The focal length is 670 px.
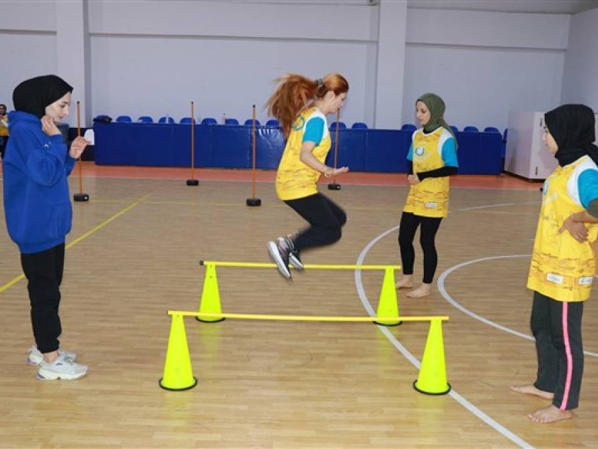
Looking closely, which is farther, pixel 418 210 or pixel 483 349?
pixel 418 210

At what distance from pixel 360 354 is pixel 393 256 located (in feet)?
11.2

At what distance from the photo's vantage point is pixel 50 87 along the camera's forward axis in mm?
3929

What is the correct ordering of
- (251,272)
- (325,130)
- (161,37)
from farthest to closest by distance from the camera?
(161,37), (251,272), (325,130)

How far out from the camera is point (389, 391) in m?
4.33

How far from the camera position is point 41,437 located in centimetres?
363

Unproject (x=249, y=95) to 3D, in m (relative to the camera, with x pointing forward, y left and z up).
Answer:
(19.86, 1.47, 3.79)

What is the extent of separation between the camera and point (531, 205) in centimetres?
1290

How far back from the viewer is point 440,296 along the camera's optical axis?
21.6ft

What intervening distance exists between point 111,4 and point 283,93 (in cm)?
1628

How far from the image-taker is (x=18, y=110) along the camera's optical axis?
12.9 ft

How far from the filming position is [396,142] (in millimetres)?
17639

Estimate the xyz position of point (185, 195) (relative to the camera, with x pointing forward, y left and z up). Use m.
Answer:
(13.16, 2.21, 0.56)

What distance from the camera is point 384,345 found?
5.17 m

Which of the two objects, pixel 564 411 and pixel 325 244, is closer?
pixel 564 411

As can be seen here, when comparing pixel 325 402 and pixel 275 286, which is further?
pixel 275 286

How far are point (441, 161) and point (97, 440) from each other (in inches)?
145

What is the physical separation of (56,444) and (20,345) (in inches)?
64.8

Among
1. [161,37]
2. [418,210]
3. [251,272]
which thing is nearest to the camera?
[418,210]

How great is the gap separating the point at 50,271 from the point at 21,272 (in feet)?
10.7

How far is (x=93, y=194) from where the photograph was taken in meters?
12.8

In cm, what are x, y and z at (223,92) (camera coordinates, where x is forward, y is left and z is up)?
(1986, 222, 388)

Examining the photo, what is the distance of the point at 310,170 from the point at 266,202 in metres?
7.93
